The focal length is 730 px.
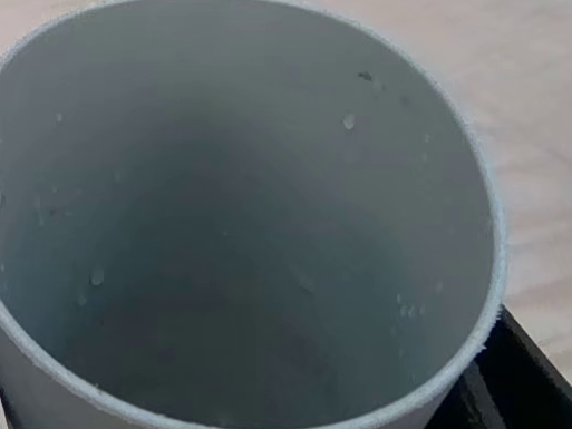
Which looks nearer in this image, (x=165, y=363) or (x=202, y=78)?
(x=202, y=78)

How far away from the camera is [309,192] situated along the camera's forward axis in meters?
0.130

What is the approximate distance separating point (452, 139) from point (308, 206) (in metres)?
0.034

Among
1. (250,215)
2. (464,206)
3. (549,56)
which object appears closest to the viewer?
(464,206)

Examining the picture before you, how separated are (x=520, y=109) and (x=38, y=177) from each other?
0.308 meters

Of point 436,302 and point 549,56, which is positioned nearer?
point 436,302

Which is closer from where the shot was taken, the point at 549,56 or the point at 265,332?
the point at 265,332

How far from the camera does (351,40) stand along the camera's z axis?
0.112 meters

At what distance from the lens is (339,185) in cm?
12.5

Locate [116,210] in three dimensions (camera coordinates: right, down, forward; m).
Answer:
(-0.031, -0.001, 0.131)

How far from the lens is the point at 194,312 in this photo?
154 millimetres

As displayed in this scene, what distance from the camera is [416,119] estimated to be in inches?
4.30

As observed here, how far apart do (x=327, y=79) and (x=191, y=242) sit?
44 millimetres

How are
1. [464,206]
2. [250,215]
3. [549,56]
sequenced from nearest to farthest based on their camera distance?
[464,206] < [250,215] < [549,56]

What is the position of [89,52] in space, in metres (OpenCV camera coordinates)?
(-0.030, -0.024, 0.108)

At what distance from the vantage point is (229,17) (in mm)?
113

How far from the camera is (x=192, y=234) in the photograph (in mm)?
141

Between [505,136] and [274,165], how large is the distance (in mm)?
248

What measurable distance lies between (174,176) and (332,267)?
32 mm

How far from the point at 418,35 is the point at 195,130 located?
0.328m

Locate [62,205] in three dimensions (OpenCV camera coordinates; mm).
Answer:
(-38, -2, 121)

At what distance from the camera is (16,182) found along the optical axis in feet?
0.352

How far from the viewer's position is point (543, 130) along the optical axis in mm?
366
